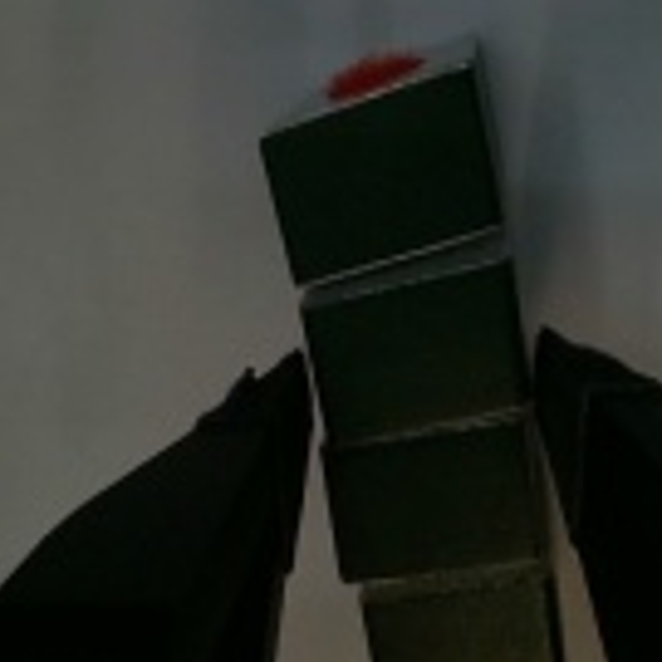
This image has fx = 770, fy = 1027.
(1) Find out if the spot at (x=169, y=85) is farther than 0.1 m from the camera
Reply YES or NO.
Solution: YES
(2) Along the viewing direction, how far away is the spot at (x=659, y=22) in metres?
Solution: about 0.145 m
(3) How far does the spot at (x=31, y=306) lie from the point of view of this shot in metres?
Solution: about 0.194 m
